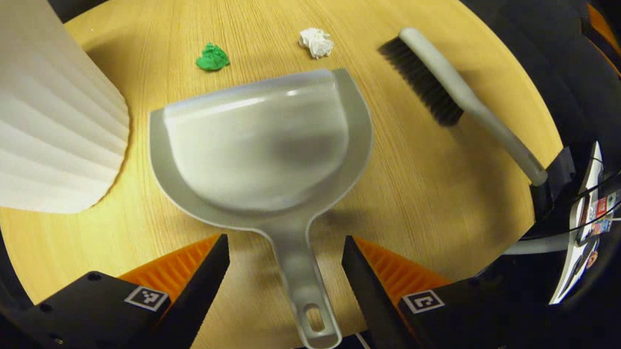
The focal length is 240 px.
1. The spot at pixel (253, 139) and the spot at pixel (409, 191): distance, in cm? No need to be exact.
~17 centimeters
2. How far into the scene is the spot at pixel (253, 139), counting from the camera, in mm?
Approximately 210 millimeters.
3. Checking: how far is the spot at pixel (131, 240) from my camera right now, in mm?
The depth is 179 millimeters.
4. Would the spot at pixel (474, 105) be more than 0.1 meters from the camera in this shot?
Yes
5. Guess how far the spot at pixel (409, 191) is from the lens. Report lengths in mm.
Close to 230 millimeters.
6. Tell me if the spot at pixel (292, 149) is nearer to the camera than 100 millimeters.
No
